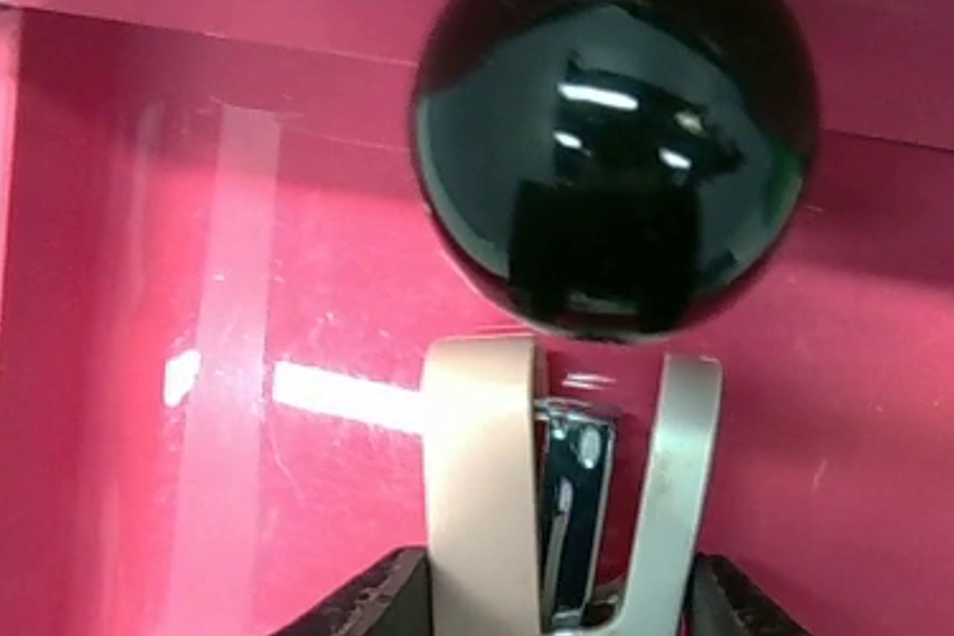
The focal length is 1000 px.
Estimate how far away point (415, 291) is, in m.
0.159
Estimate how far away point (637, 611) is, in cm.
13.8
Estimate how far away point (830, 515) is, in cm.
16.0
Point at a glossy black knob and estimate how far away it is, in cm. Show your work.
Position in the image: (616, 100)
Endpoints: (431, 34), (790, 214)
Size in pixels = √((790 − 431)² + (214 − 34)²) = 402 px
Real size ≈ 2.9 cm
Distance from the camera = focal length × real size ÷ size in pixels = 1000 × 2.9 ÷ 402 = 7.2 cm
